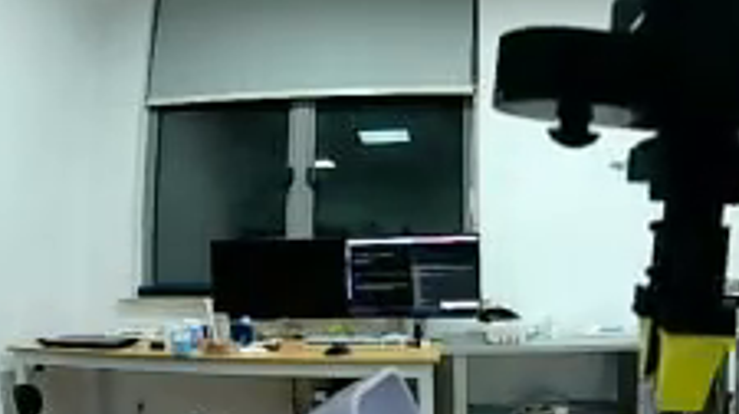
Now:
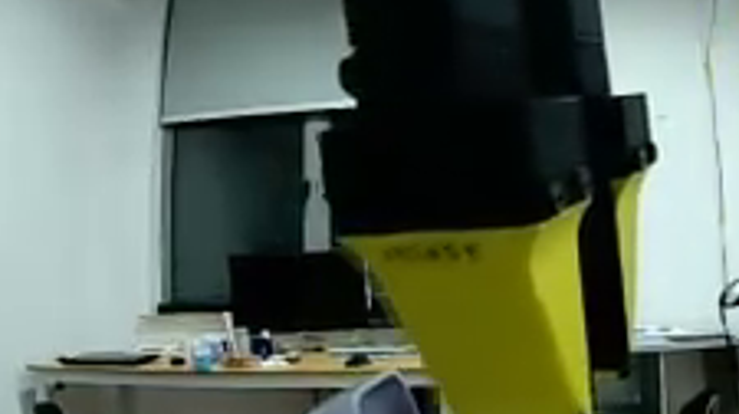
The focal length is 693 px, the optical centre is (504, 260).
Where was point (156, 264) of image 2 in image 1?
[137, 247]
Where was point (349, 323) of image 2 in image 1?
[329, 311]
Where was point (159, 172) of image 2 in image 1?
[143, 155]
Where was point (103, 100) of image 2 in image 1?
[89, 81]
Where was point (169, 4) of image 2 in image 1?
out of view
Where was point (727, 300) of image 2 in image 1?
hidden
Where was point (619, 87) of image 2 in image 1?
hidden
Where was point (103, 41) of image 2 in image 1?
[91, 22]
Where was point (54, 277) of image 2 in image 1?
[36, 258]
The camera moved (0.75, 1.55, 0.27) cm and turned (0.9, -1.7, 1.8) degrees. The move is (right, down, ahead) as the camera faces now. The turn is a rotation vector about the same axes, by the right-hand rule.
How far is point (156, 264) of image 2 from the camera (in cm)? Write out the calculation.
In image 1: (137, 247)
Lens distortion: too large to triangulate
Depth ≈ 284.3 cm
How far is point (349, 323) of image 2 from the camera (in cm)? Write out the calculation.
In image 1: (329, 311)
Lens distortion: small
With the camera's turn undone = (329, 311) rotated by (-0.9, 1.7, -1.8) degrees = (352, 327)
Parallax in y = 327 - 323 = 4 px, too small to triangulate
Depth ≈ 265.2 cm
